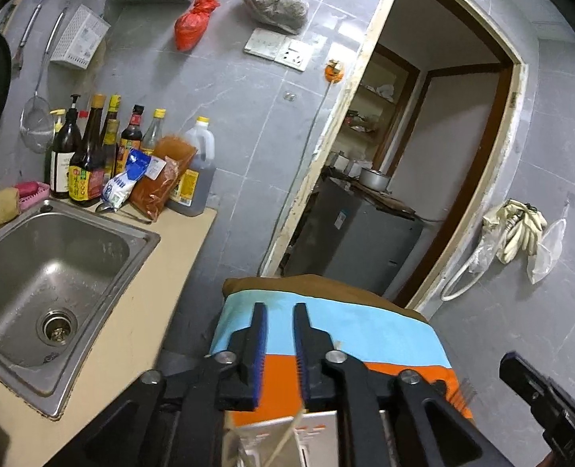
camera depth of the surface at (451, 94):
48.2 inches.
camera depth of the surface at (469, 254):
33.8 inches.
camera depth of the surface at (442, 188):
48.7 inches.
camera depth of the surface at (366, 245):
49.1 inches.
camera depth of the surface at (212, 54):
20.0 inches.
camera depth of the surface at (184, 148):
20.8 inches.
